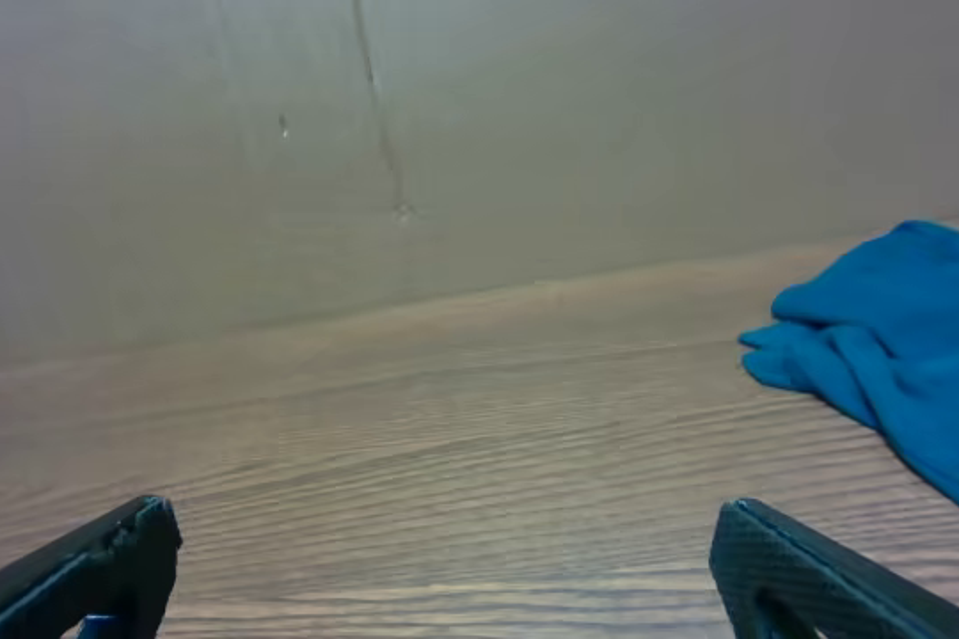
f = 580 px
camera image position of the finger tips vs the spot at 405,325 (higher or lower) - lower
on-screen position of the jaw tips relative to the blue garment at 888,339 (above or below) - below
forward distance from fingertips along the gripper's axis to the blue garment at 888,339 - 27.1 centimeters
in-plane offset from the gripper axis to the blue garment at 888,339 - 29.5 centimeters right, 10.1 centimeters down
